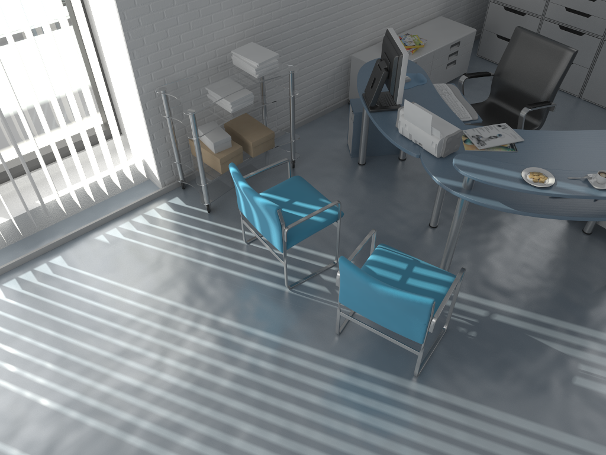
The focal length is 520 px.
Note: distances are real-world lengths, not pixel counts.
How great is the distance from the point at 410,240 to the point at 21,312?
98.6 inches

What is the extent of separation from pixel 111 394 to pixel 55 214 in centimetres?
151

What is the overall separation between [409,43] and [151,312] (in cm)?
310

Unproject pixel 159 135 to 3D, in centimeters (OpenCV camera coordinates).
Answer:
(-100, -64, 367)

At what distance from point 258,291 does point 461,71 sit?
10.5 ft

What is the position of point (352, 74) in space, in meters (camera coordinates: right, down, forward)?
(0.43, -1.34, 4.61)

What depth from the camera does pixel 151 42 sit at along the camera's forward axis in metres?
3.26

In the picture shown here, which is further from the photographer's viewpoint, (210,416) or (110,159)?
(110,159)

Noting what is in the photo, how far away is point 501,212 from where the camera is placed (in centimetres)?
378

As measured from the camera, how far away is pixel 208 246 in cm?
355

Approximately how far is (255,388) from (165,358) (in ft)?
1.80

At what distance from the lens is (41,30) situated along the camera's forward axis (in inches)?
132

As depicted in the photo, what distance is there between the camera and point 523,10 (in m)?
4.92

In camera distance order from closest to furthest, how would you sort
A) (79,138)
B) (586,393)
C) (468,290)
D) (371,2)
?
(586,393) → (468,290) → (79,138) → (371,2)

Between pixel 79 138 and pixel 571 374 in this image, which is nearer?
pixel 571 374

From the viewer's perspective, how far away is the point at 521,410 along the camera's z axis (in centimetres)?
271

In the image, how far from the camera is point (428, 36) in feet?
15.6

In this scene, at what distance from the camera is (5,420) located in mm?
2676

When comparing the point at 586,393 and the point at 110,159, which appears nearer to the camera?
the point at 586,393

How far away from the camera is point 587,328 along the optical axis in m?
3.06

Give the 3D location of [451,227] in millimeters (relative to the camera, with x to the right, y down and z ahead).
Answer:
(856, 2, 3018)

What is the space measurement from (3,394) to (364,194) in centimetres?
261

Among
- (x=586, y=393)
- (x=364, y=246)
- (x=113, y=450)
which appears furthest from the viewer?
(x=364, y=246)
